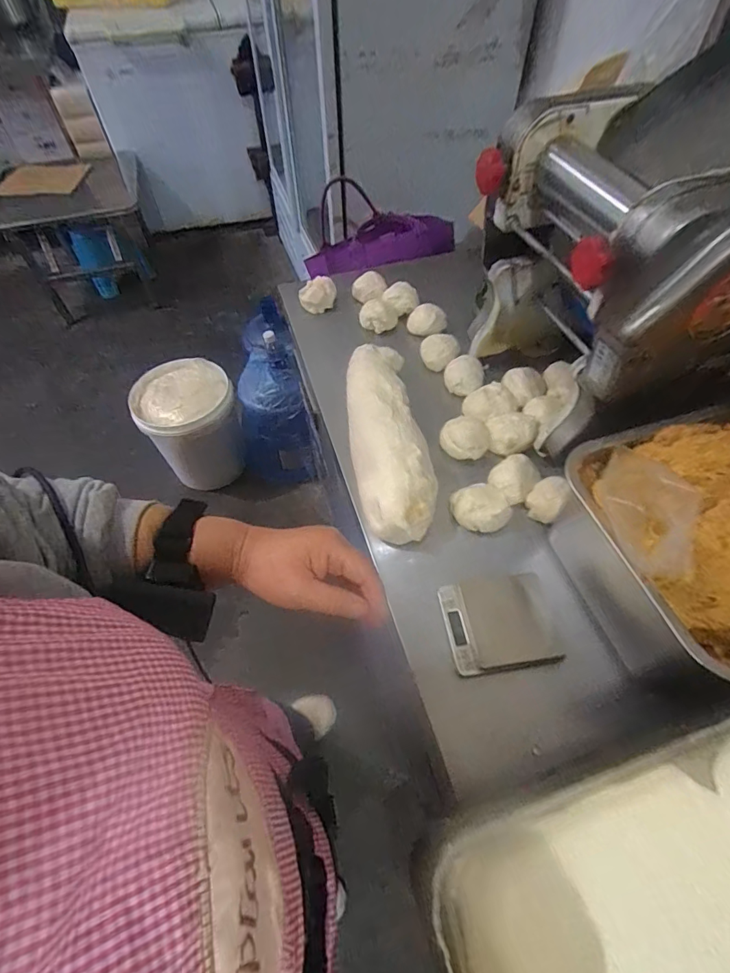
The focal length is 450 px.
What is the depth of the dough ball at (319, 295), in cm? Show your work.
Edge pixels: (317, 276), (317, 315)
Real span ≈ 7.7 cm
Apparent span = 315 - 276 = 39 px
Distance from the camera = focal length * real span / apparent span = 450 * 7.7 / 39 = 88.8 cm
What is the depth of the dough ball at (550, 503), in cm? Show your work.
Edge pixels: (562, 476), (533, 520)
Real span ≈ 6.9 cm
Apparent span = sqrt((562 - 533)^2 + (520 - 476)^2) = 53 px
Distance from the camera = focal length * real span / apparent span = 450 * 6.9 / 53 = 58.6 cm
